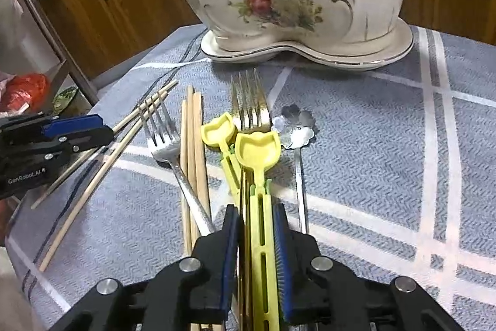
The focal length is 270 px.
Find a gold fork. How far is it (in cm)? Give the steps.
Location: (251, 106)
Endpoints: (231, 108), (266, 98)
Size in pixels = √((266 − 231)² + (108 − 98)²) = 36 px
Actual size ≈ 2.4 cm
Distance = focal length × actual size / size in pixels = 270 × 2.4 / 36 = 18.0 cm
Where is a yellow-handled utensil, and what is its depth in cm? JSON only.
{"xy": [256, 146], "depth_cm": 14.7}
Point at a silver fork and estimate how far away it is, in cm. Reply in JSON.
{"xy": [165, 141], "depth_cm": 19.4}
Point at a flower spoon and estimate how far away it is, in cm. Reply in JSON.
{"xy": [297, 126], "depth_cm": 16.8}
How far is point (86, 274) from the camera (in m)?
0.137
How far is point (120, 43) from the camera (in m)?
1.370
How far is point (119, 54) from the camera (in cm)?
141.9
